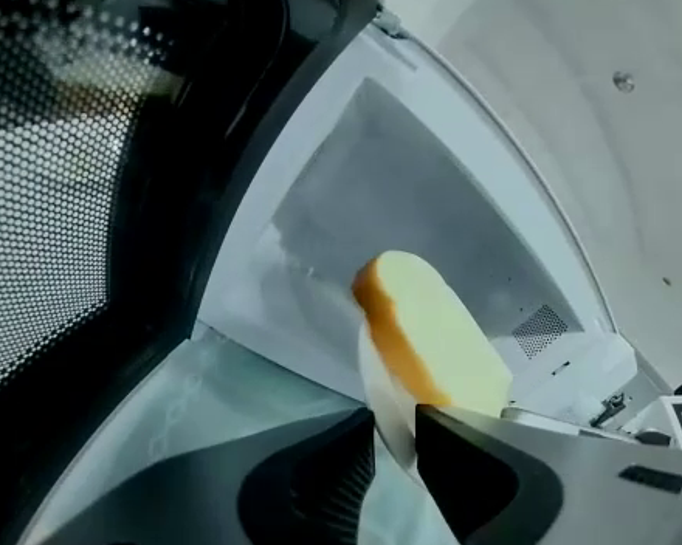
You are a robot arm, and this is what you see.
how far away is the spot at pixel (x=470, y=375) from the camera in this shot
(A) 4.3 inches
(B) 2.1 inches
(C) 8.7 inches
A
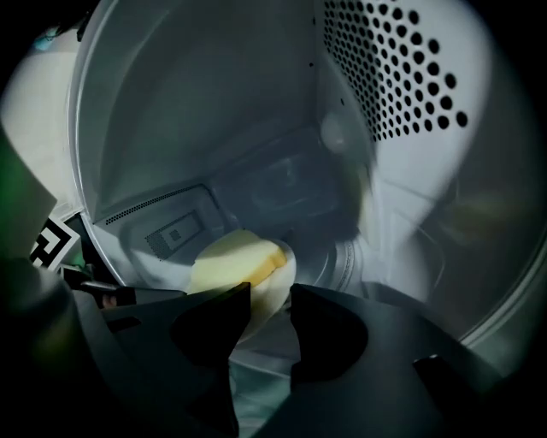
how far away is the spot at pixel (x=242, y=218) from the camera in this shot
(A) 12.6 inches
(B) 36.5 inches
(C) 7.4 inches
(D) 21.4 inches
A
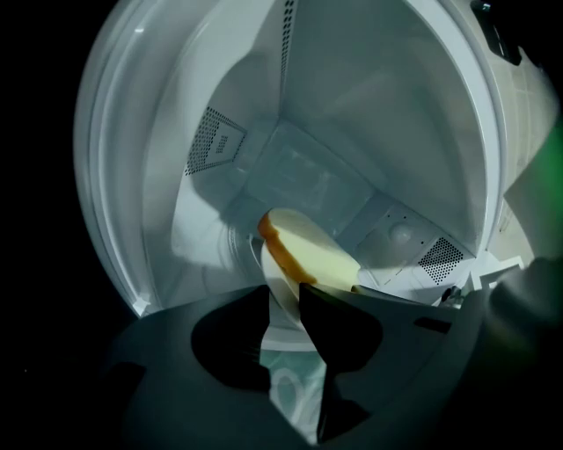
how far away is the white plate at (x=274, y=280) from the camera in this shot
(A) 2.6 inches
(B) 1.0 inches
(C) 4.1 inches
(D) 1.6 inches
C
